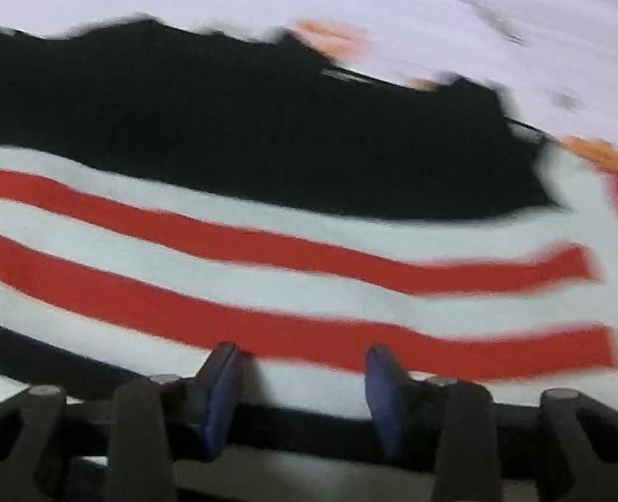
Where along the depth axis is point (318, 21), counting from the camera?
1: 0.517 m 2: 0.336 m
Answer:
2
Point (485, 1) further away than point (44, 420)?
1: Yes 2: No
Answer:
1
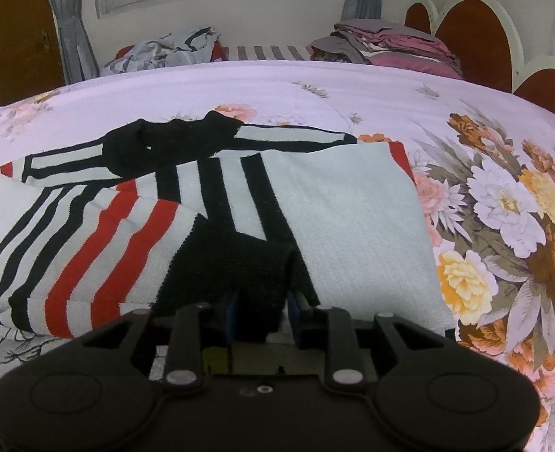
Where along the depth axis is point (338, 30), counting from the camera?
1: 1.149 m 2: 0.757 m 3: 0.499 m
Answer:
1
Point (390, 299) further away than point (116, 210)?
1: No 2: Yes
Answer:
1
